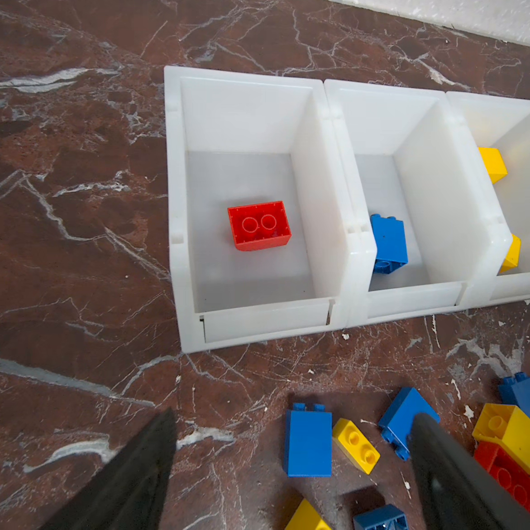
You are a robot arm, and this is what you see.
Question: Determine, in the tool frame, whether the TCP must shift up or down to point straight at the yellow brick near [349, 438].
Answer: Down.

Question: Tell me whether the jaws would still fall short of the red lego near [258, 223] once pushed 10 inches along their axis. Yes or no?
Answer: No.

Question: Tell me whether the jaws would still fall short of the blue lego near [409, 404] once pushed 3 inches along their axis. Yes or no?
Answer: Yes.

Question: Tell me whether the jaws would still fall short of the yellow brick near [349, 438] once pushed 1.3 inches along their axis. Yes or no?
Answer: Yes.

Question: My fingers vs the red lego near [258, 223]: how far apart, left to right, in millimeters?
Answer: 27 millimeters left.

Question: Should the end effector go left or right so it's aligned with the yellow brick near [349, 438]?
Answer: Right.

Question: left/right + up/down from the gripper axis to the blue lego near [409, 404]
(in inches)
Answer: 3.7 inches right / 4.7 inches down.

